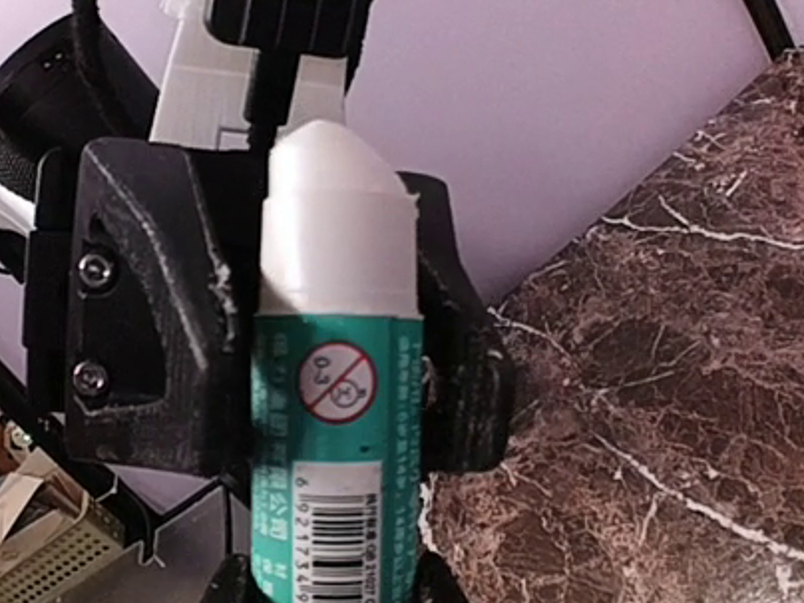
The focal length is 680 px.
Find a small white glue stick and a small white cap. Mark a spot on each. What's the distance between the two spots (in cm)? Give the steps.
Small white glue stick: at (337, 365), depth ≈ 7.8 cm
Small white cap: at (337, 243), depth ≈ 8.2 cm
Gap across the image ≈ 1.4 cm
Depth gap = 8.2 - 7.8 = 0.4 cm
Total distance = sqrt(gap across the image^2 + depth gap^2) = sqrt(1.4^2 + 0.4^2) = 1.5 cm
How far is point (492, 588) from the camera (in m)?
0.413
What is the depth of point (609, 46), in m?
0.713
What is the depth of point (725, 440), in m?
0.379
